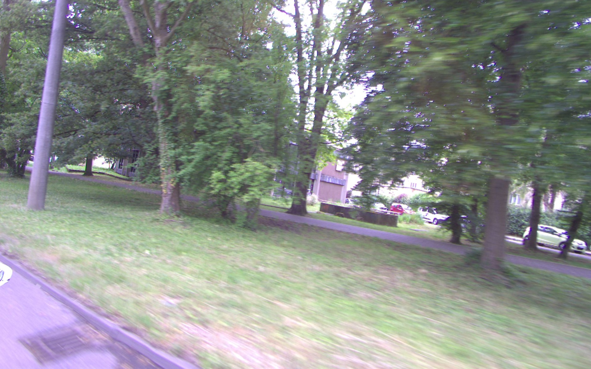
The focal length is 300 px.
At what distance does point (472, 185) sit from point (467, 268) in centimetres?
316

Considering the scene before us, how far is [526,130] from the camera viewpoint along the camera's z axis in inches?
184

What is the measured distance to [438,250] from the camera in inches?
389

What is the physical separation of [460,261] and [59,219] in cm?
1065

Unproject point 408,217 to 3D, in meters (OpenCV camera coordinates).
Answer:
(8.83, 1.92, 24.17)

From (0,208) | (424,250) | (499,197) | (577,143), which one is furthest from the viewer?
(424,250)

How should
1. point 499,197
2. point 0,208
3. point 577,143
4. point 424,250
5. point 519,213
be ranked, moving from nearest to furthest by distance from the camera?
point 577,143
point 499,197
point 0,208
point 424,250
point 519,213

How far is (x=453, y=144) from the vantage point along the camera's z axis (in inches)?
200

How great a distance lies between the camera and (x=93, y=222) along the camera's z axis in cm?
742

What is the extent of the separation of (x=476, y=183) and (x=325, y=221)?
10.1 m

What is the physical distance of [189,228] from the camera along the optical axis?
845 centimetres

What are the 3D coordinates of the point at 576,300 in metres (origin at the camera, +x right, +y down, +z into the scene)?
(5.44, 2.02, 5.91)

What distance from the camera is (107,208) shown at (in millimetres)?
10373

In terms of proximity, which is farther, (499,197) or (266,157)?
(266,157)

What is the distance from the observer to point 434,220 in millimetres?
32412

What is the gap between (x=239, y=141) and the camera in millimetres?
9228

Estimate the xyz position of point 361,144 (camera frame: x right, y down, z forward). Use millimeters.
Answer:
(1894, -1373, 8900)

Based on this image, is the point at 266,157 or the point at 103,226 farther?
the point at 266,157

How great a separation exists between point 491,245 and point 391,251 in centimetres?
273

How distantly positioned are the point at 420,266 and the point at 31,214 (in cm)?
938

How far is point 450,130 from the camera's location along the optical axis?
16.4 feet

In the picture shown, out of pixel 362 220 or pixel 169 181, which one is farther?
pixel 362 220

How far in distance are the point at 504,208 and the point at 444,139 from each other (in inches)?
124
